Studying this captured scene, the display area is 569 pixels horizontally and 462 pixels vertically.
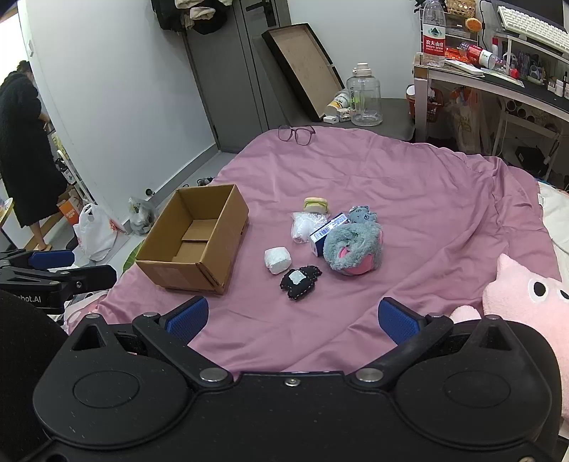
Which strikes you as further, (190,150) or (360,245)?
(190,150)

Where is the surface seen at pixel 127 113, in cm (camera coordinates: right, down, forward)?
(-94.8, -69.5, 120.5)

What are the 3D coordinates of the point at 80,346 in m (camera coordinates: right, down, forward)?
(-0.071, 0.037, 0.062)

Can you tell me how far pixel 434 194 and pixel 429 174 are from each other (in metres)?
0.073

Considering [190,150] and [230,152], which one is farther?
[230,152]

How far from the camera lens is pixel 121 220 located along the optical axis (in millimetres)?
1385

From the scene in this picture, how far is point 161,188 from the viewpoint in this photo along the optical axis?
154.1 centimetres

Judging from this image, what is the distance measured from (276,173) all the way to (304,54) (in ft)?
2.205

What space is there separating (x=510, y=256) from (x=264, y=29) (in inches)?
55.78

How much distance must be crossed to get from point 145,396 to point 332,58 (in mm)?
1358

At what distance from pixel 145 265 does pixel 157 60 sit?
147.0cm

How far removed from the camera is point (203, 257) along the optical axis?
40.0cm

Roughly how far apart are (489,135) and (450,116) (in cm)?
18.5

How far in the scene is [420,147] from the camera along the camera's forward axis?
0.648m

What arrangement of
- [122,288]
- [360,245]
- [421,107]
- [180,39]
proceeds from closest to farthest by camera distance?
1. [360,245]
2. [122,288]
3. [421,107]
4. [180,39]

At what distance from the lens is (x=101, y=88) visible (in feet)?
3.270

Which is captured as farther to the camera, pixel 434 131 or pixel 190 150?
pixel 190 150

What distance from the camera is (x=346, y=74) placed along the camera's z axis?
1091mm

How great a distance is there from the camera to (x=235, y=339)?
38.9cm

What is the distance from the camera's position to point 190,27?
1.048 metres

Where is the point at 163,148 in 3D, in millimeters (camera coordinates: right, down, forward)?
(-823, -553, 1502)

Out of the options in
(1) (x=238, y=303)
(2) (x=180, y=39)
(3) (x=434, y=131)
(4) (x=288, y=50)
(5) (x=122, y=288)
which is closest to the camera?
(1) (x=238, y=303)

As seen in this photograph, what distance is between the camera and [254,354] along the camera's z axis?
1.193ft
